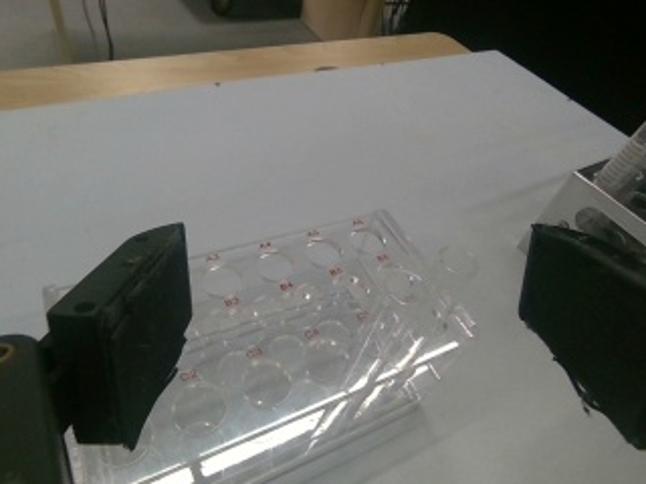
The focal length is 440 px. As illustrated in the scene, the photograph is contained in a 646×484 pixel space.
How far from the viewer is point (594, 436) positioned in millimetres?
239

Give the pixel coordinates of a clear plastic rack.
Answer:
(307,333)

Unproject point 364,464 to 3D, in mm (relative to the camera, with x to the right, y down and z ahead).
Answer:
(19, 106, 207)

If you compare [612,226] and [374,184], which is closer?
[612,226]

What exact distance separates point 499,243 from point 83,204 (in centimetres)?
29.5

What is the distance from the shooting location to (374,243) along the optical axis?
208 millimetres

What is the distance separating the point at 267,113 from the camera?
0.392 m

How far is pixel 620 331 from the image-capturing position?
0.075m

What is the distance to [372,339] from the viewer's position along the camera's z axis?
0.173 metres

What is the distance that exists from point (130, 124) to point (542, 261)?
338mm

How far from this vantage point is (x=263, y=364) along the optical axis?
15.7 centimetres

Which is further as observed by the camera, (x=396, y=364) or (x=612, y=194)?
(x=612, y=194)

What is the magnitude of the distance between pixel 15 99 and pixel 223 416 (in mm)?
375

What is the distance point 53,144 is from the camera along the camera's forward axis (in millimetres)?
315

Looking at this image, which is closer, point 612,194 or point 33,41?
point 612,194

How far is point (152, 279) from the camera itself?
7.7 centimetres

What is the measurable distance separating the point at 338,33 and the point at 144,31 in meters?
0.851

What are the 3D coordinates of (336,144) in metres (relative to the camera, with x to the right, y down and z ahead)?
(0.011, -0.085, 0.379)
